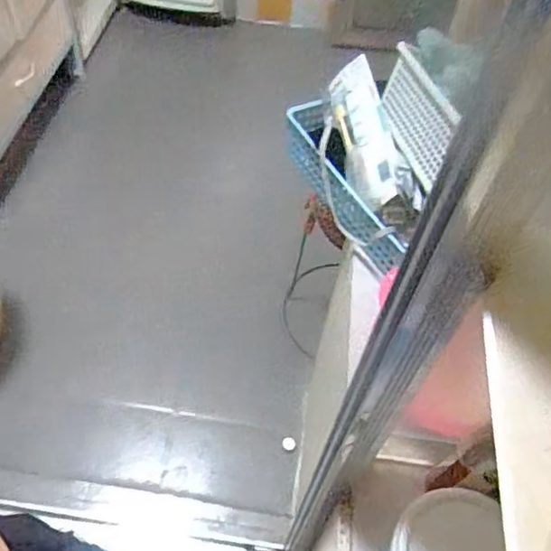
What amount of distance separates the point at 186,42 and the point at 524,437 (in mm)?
2444

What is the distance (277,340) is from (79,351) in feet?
1.706

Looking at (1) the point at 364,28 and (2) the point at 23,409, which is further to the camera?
(1) the point at 364,28

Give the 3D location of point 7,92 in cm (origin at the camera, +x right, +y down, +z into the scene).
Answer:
(-74.4, -50.8, 158.3)

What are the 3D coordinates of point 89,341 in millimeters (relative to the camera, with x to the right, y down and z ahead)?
(-487, 174, 1495)

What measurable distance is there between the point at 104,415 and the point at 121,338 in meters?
0.217

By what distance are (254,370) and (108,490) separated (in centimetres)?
44.2

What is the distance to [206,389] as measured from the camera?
1446 mm

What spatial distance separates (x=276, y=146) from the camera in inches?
85.25

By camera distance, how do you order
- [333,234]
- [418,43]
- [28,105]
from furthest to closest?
[28,105] → [333,234] → [418,43]

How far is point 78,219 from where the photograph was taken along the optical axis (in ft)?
6.337

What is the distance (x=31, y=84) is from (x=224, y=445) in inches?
44.25

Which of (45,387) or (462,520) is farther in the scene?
(45,387)

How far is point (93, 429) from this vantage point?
4.448 ft

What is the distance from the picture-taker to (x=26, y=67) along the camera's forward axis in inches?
62.04

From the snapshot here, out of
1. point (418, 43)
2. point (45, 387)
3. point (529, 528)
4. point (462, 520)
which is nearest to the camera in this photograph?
point (529, 528)

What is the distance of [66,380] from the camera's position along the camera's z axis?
1.426 meters

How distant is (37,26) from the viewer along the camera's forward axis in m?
1.568

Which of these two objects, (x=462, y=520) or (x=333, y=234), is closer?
(x=462, y=520)

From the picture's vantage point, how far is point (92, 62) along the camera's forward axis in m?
2.434

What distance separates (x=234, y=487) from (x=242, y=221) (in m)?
0.940

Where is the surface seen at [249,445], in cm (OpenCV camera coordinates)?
(-6.2, 40.7, 136.2)

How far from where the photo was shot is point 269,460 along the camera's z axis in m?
1.338
